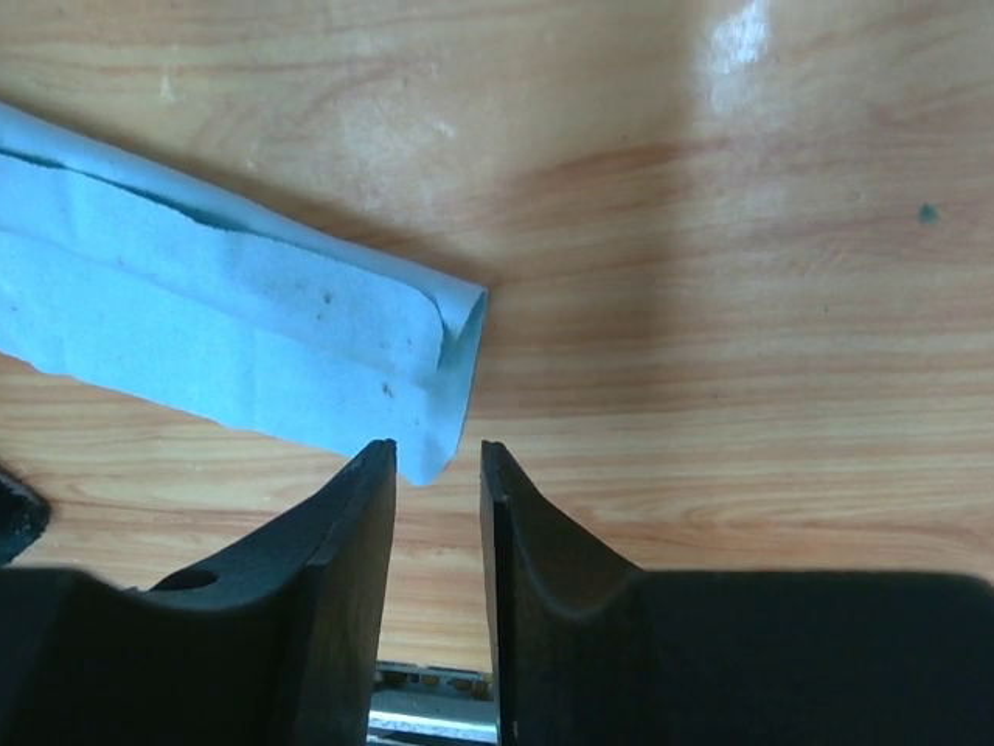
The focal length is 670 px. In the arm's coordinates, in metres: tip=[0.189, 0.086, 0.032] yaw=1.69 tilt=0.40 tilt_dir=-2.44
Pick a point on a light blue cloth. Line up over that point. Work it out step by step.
Light blue cloth: pixel (132, 280)
Spot straight below the gripper: (455, 413)
Error right in the picture: about -0.080 m
Error up in the picture: about 0.028 m
Picture right, in the arm's axes = (cos(yaw), sin(yaw)) = (cos(1.69), sin(1.69)) = (-0.119, 0.993)
Picture up, in the arm's axes = (-sin(yaw), cos(yaw)) = (-0.993, -0.119)
Move = error right * picture right + error up * picture up = -0.080 * (-0.119, 0.993) + 0.028 * (-0.993, -0.119) = (-0.018, -0.083) m
Goal = tip + move = (0.189, 0.086) + (-0.018, -0.083) = (0.171, 0.003) m
Distance to move = sqrt((-0.018)^2 + (-0.083)^2) = 0.085 m
Lined up already (within 0.02 m)? 0.085 >= 0.02, so no
